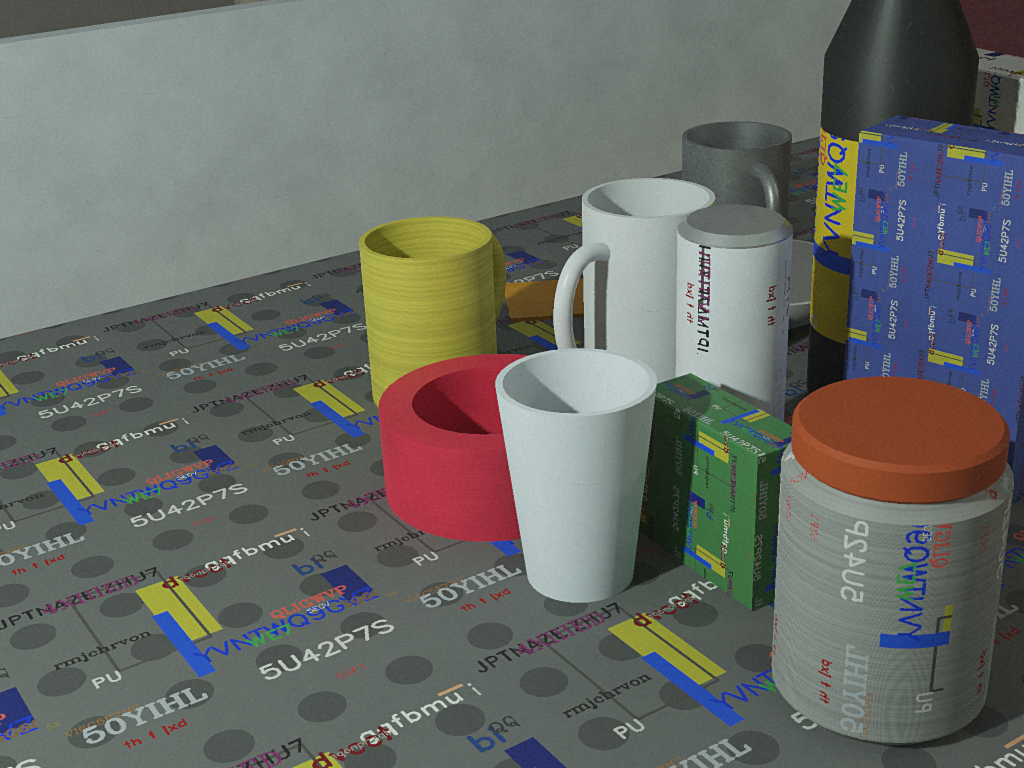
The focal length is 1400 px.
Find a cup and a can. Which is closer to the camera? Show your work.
Cup: pixel (577, 466), depth ≈ 57.1 cm
Can: pixel (735, 301), depth ≈ 63.9 cm
Depths: 57.1 < 63.9
Closer: cup
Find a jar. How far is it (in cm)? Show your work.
Pixel: (890, 557)
Edge pixels: (882, 744), (902, 377)
Apparent span = √((902 - 882)² + (744 - 377)²) = 368 px
Actual span ≈ 13.4 cm
Distance = focal length · actual span / apparent span = 1400 · 13.4 / 368 = 51.0 cm
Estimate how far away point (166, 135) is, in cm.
103.2
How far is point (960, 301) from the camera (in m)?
0.647
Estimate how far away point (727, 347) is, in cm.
64.9
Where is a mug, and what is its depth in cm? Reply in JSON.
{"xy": [429, 293], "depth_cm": 74.3}
